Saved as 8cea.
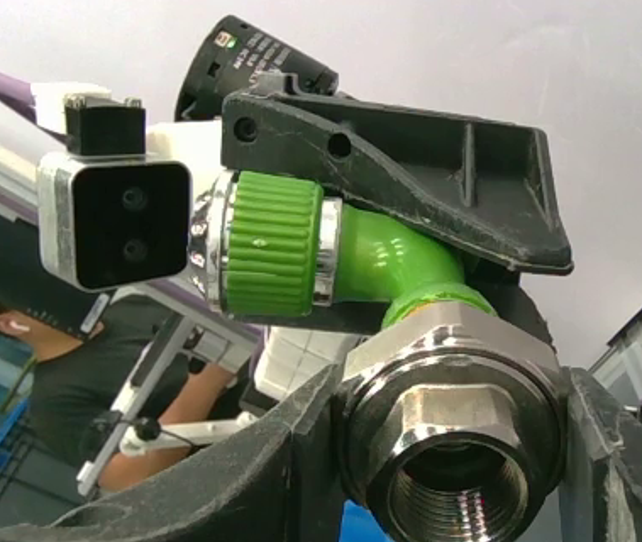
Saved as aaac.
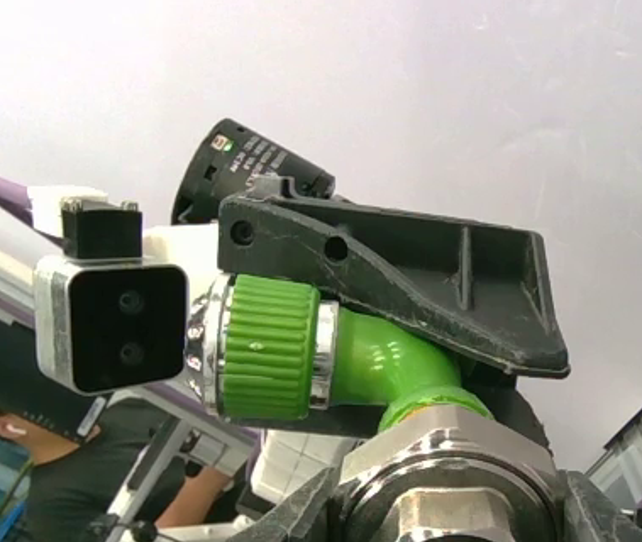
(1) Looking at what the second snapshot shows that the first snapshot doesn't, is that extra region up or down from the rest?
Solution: up
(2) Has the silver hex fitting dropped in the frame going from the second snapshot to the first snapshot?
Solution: no
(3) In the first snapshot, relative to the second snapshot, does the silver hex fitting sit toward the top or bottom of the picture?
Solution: top
